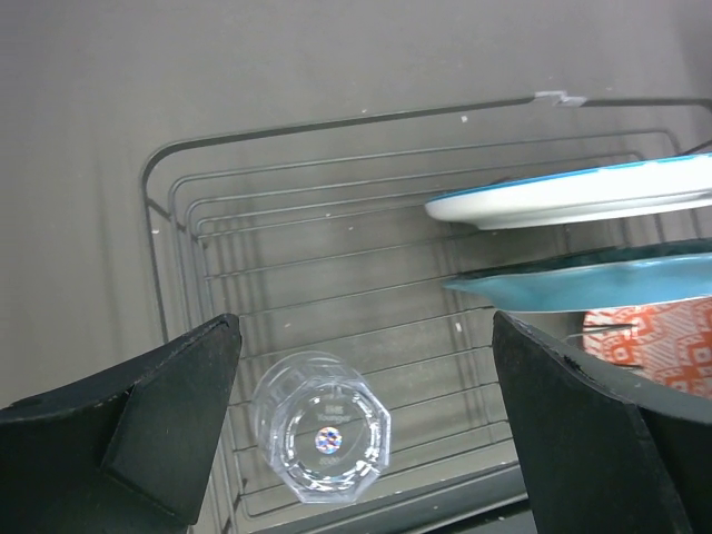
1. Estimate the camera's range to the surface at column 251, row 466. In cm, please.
31.6cm
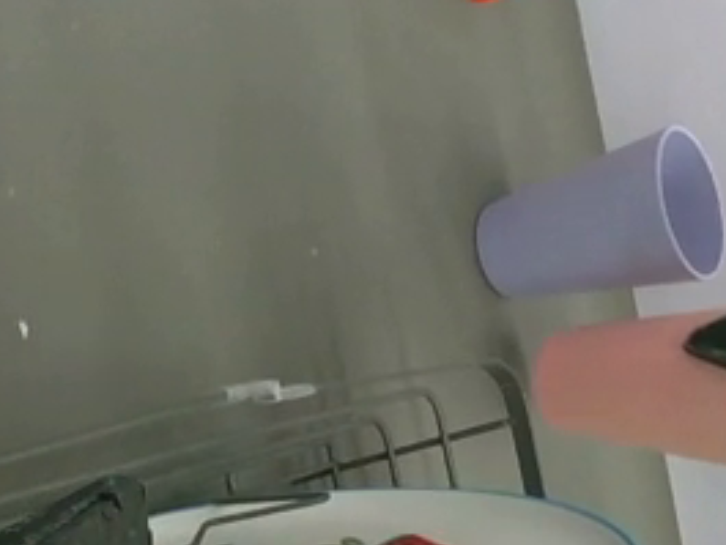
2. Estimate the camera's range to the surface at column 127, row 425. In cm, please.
42.6cm
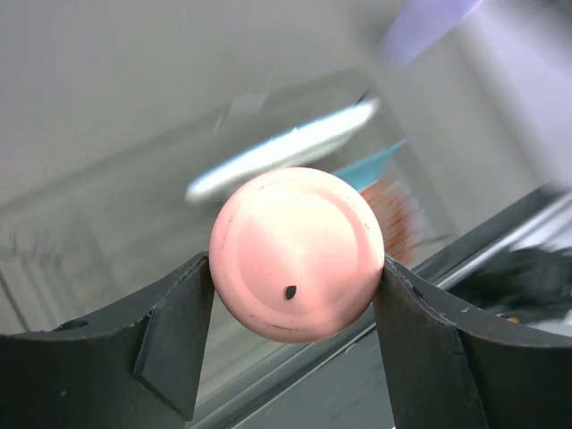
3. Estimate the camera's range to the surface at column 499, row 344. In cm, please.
5.4cm
